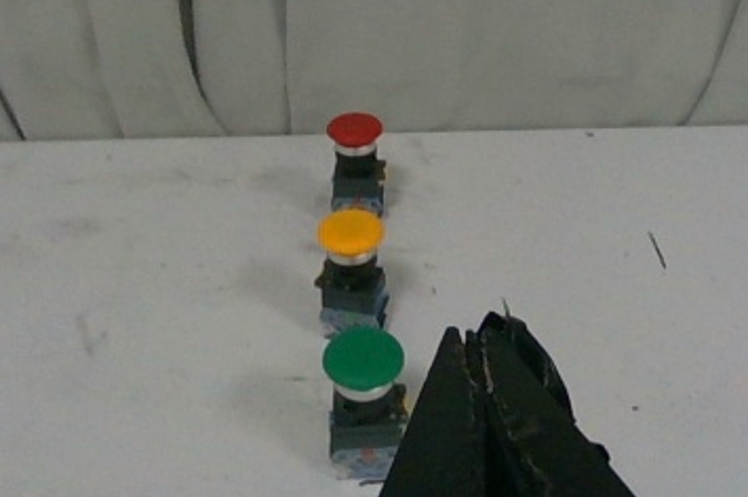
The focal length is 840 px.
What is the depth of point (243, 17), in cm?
63.4
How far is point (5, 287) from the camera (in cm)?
56.4
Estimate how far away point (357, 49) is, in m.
0.65
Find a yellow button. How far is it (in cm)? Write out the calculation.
Pixel: (352, 230)
Edges: (319, 232), (382, 232)
Size in the image = 382 - 319 = 63 px
True size ≈ 3.6 cm
Depth = focal length * true size / size in the image = 840 * 3.6 / 63 = 48.0 cm
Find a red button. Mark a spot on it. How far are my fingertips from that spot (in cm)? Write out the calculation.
Where the fingertips would meet: at (435, 343), depth ≈ 10.0 cm
Red button: at (352, 129), depth ≈ 57.4 cm
Forward = object depth - fingertip depth = 57.4 - 10.0 = 47.4 cm
Right of the fingertips ≈ -1.9 cm
Down from the fingertips ≈ -4.0 cm
Distance = sqrt(forward^2 + right^2 + down^2) = sqrt(47.4^2 + (-1.9)^2 + (-4.0)^2) = 47.6 cm
